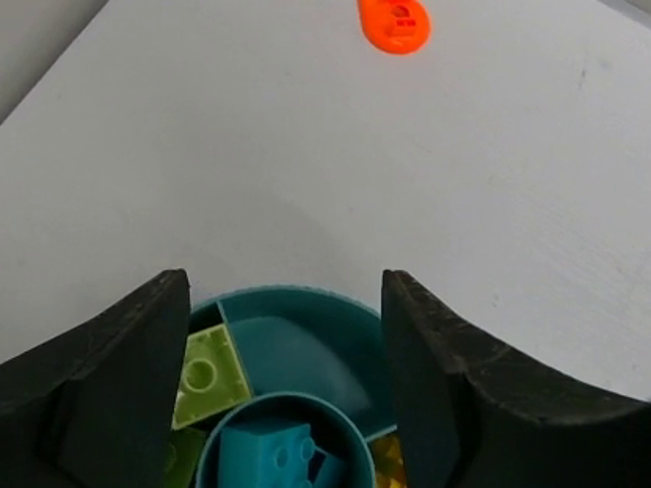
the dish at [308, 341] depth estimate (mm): 321
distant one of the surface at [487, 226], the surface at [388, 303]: surface at [487, 226]
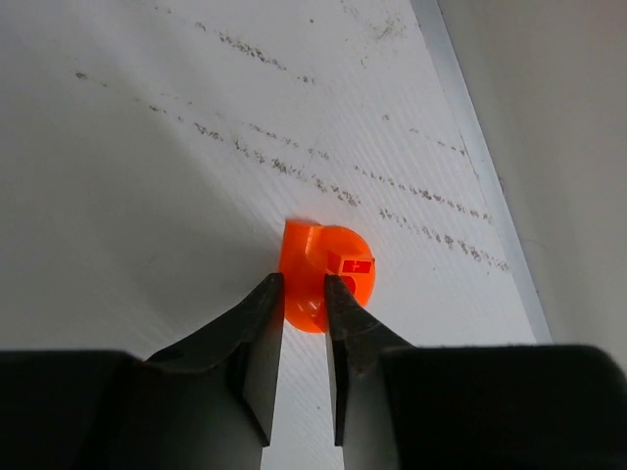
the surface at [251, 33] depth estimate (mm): 127
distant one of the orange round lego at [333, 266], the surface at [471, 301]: surface at [471, 301]
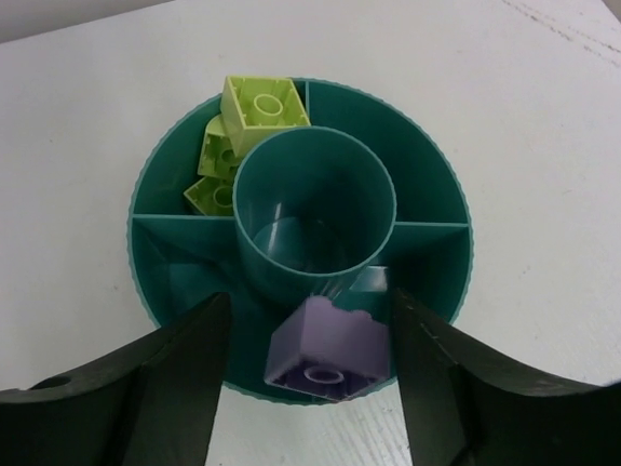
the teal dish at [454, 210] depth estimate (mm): 198
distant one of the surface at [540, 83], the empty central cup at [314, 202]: surface at [540, 83]
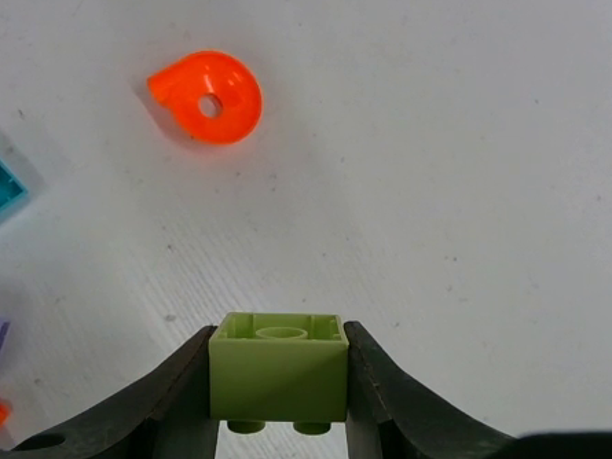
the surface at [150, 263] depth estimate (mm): 262
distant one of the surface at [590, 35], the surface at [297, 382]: surface at [590, 35]
